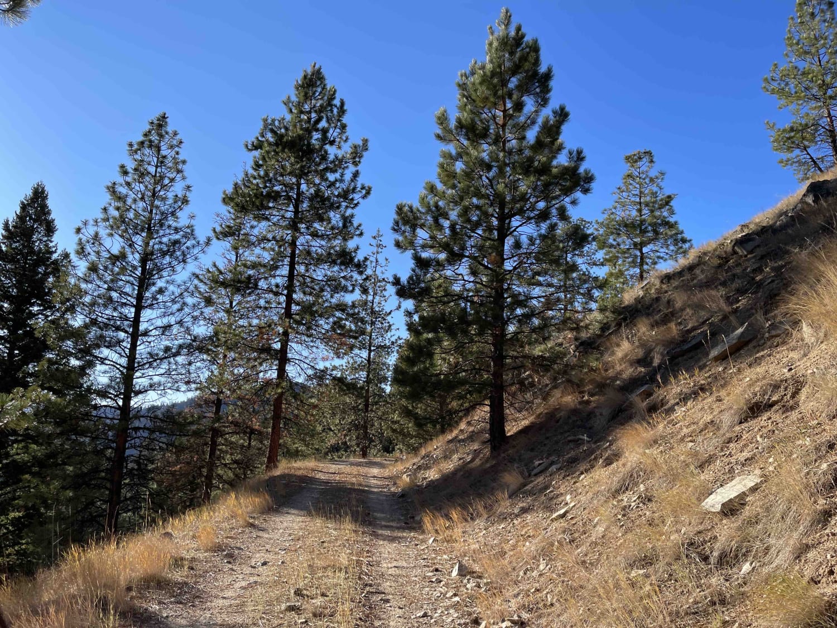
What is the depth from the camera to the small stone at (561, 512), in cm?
611.3
